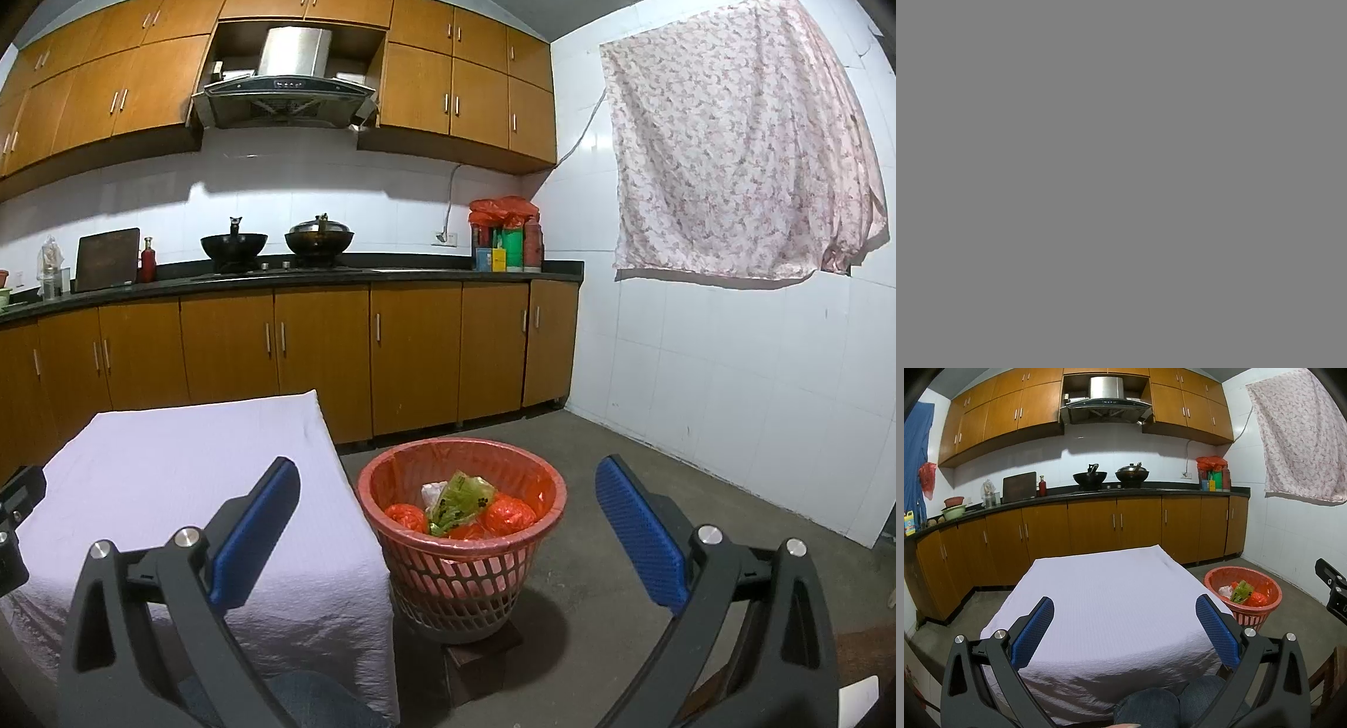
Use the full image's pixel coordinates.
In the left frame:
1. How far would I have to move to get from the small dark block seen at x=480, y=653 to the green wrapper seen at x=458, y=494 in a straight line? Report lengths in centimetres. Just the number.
28.0
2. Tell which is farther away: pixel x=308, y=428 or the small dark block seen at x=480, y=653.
pixel x=308, y=428
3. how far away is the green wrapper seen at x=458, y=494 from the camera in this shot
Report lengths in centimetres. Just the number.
47.6
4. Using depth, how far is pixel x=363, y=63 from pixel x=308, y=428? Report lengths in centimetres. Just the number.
210.7
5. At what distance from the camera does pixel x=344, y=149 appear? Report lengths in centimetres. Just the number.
166.7
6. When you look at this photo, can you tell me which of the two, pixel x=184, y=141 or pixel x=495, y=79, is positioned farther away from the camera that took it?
pixel x=495, y=79
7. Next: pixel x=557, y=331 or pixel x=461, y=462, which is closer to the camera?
pixel x=461, y=462
